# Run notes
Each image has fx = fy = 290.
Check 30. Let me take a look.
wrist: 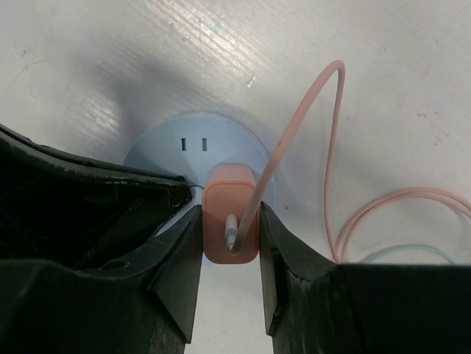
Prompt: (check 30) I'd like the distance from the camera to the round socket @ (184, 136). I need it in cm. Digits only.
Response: 17.2

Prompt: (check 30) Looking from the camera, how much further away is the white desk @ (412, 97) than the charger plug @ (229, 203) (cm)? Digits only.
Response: 5.2

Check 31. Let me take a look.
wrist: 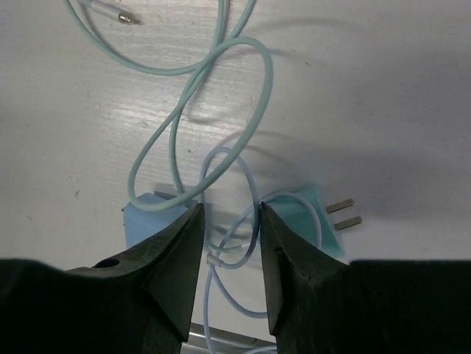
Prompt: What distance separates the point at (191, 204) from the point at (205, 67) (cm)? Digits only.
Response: 9.0

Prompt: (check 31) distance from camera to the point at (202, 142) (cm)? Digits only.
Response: 18.2

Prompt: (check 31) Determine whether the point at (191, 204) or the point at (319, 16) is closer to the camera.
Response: point at (319, 16)

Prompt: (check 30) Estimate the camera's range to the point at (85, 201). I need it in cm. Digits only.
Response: 12.2

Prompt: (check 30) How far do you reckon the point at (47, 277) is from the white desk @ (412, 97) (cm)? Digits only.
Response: 21.5

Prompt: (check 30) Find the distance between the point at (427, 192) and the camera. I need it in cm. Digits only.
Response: 20.5

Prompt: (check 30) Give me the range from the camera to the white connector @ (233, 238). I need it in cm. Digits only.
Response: 9.8

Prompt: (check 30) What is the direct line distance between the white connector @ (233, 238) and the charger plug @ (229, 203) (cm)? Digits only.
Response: 3.9

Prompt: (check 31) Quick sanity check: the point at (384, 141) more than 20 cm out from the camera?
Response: Nope

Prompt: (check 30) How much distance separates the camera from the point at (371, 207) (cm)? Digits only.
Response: 20.9

